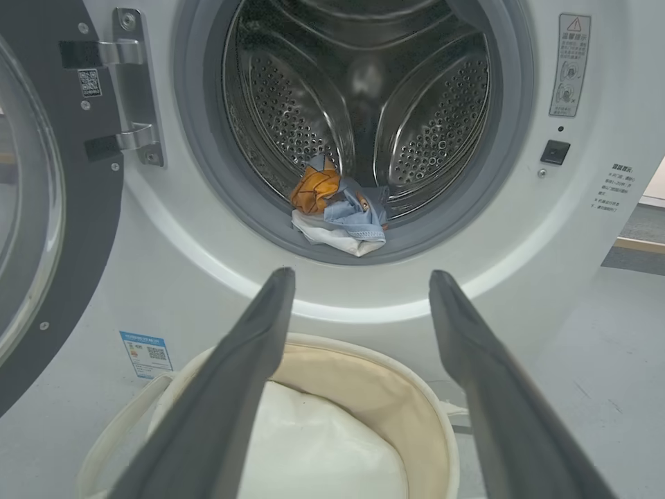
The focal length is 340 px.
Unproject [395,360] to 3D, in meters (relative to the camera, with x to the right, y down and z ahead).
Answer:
(0.088, 0.155, 0.474)

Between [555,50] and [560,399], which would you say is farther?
[560,399]

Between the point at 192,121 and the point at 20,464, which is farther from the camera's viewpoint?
the point at 20,464

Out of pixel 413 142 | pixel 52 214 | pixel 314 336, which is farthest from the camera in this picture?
pixel 413 142

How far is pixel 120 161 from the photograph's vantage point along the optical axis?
1.088ft

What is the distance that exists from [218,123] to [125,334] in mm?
358

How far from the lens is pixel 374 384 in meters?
0.448

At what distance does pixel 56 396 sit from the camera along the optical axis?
59.9 cm

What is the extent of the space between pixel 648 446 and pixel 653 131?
0.628m

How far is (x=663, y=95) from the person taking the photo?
0.243 metres

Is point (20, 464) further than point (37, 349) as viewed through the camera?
Yes

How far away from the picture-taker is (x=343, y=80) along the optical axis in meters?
0.621

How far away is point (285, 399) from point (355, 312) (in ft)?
0.514

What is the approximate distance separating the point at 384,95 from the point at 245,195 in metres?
0.370

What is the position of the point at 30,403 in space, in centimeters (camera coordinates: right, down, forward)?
(-49.1, 24.9, 58.6)

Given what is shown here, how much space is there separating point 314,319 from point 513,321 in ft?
0.825

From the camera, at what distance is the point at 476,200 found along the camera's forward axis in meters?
0.339

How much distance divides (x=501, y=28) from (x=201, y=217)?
1.165 ft

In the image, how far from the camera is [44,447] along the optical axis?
0.529m

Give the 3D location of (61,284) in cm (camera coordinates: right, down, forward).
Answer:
(-23.6, 3.0, 31.6)

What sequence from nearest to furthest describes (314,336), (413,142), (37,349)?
(37,349) → (314,336) → (413,142)

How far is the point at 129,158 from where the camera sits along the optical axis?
0.368m

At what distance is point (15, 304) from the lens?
0.225 m
